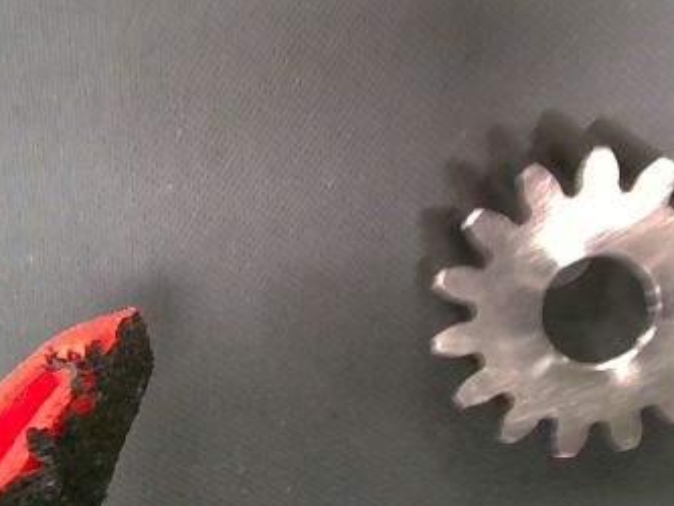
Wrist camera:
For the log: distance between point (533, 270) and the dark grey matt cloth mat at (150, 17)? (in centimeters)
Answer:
Approximately 6.2 centimetres.
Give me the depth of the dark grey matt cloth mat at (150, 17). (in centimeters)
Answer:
That's 10.9 centimetres.
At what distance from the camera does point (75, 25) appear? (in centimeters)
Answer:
Somewhere near 11.0 centimetres.
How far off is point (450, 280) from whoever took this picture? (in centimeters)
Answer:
Its depth is about 9.6 centimetres.
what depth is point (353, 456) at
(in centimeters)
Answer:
13.4 centimetres.
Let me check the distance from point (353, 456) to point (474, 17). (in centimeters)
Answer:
7.3 centimetres or so.
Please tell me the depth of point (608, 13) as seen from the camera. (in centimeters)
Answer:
Somewhere near 10.8 centimetres.
